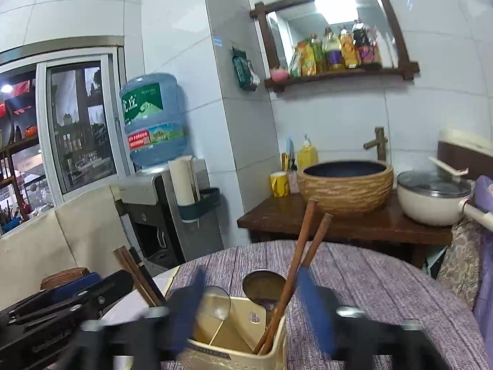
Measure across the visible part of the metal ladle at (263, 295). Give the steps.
True span ≈ 3.6 cm
Edges: (242, 287), (278, 302)
Apparent span = √((278 − 242)² + (302 − 287)²) = 39 px
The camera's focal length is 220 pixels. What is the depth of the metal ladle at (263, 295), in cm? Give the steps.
Distance = focal length × true span ÷ apparent span = 220 × 3.6 ÷ 39 = 20.3 cm
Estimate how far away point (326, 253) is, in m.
0.54
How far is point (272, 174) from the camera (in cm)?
109.0
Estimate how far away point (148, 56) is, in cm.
87.2
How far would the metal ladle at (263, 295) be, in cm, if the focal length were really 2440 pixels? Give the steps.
Distance = focal length × true span ÷ apparent span = 2440 × 3.6 ÷ 39 = 225.2 cm
